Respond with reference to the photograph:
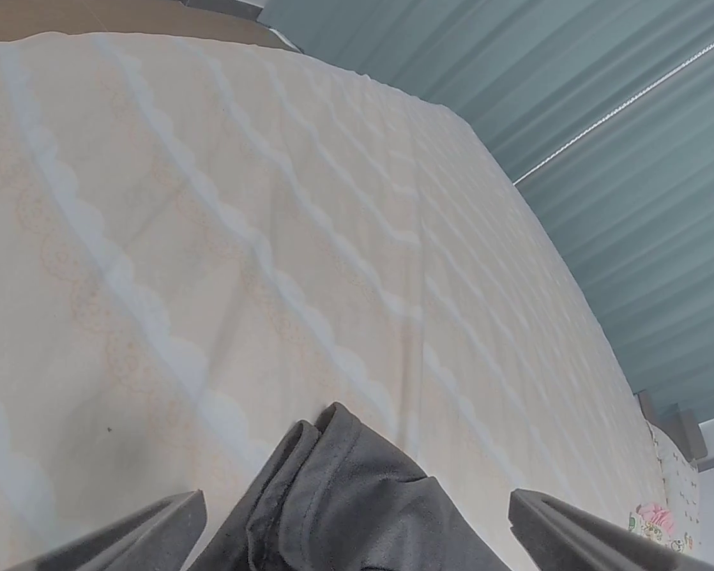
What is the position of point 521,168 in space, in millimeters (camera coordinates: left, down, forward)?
(-723, -534, 1372)

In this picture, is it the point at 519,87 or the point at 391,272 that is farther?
the point at 519,87

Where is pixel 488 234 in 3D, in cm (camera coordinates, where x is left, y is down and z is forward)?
(-21.4, -8.7, 52.7)

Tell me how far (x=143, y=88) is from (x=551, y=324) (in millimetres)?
641

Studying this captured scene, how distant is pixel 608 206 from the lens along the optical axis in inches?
48.53

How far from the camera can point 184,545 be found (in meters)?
0.067

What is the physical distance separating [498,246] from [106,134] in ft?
1.750

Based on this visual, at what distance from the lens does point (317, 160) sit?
0.973ft

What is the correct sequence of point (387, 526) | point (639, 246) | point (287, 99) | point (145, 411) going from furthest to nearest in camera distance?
point (639, 246)
point (287, 99)
point (387, 526)
point (145, 411)

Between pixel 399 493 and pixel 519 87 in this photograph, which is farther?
pixel 519 87

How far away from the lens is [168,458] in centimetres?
10.4

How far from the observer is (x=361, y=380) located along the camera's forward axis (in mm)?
190

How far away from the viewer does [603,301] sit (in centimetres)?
138.1

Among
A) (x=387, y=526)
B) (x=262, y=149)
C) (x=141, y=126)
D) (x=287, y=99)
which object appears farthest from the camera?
(x=287, y=99)

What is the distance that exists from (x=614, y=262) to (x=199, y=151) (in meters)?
1.681

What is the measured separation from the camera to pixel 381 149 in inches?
16.19

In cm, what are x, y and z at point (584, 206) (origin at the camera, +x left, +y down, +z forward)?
(-98.7, -37.3, 128.6)

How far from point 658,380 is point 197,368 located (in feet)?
7.012

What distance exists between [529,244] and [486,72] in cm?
101.8

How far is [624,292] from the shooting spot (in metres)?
1.315

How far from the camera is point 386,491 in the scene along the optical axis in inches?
5.71

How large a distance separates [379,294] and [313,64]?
36.0cm
